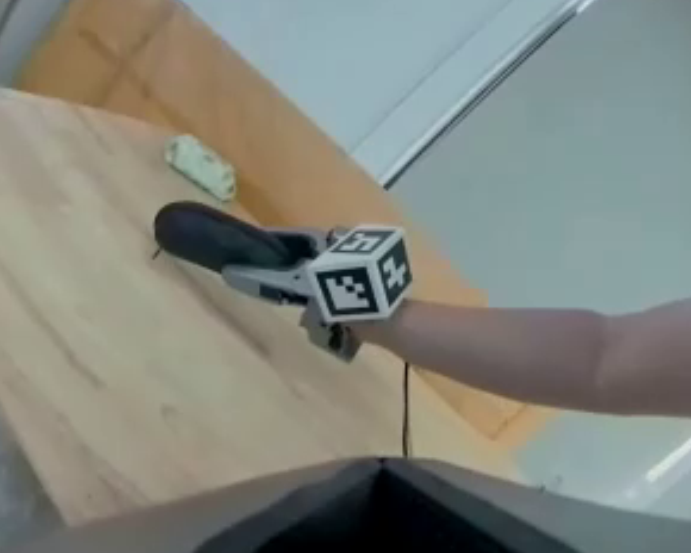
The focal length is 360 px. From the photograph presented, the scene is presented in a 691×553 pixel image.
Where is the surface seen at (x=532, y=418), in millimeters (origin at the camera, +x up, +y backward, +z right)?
(-391, -868, 509)

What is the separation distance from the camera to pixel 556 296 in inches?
39.70

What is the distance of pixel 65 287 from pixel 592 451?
155.0 cm

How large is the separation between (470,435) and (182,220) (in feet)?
2.678

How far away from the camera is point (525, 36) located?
0.758 meters

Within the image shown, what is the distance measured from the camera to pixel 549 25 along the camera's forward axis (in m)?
0.874

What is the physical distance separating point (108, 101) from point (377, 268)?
1037 mm

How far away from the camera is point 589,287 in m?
0.987

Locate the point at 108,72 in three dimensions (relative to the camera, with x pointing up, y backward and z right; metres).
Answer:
(0.586, -0.868, -0.690)

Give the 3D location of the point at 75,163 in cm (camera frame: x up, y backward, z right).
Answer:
(16.5, -45.2, -39.6)

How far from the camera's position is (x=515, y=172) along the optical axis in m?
0.968

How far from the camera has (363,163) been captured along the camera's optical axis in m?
0.880

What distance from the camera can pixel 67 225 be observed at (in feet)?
1.202

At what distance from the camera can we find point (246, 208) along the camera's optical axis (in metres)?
0.899

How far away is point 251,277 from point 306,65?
2.410 ft

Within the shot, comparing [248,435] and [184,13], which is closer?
[248,435]

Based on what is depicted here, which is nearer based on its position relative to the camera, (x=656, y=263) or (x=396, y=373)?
(x=396, y=373)

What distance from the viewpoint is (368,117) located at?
860 mm

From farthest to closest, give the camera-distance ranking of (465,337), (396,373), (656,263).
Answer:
(656,263) → (396,373) → (465,337)

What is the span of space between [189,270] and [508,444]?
914 millimetres

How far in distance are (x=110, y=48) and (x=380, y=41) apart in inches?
30.36

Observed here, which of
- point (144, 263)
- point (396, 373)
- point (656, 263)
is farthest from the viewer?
point (656, 263)

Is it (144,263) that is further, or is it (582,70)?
(582,70)
